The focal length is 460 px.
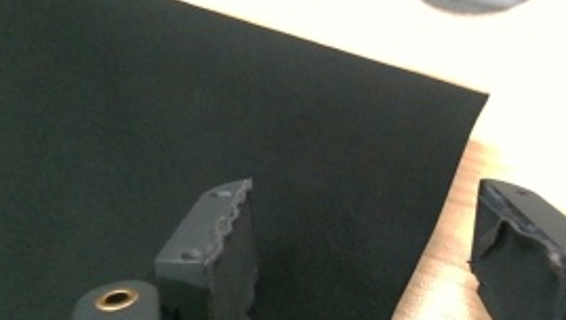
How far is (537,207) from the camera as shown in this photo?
77 mm

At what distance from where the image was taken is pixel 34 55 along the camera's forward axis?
0.689 feet

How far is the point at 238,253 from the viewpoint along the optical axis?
0.274ft

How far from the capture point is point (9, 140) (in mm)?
183

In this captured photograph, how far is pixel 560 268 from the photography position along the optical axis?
2.43 inches

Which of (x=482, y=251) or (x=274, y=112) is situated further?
(x=274, y=112)

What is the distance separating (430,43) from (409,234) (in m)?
0.075

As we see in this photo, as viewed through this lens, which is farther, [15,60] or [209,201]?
[15,60]

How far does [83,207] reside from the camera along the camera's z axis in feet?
0.509

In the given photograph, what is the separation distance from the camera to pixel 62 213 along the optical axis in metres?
0.155

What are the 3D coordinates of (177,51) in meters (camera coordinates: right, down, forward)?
(-0.041, -0.042, 0.187)

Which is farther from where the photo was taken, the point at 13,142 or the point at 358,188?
the point at 13,142

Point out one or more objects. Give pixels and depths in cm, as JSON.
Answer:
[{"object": "garment", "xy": [144, 125], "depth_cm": 17.0}]

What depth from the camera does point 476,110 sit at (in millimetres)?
137

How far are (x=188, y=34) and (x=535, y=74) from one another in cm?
13.1

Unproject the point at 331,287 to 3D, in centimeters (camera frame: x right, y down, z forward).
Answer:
(1.3, 3.4, 11.9)

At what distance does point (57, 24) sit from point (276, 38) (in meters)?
0.106

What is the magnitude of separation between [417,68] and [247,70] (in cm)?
6.2
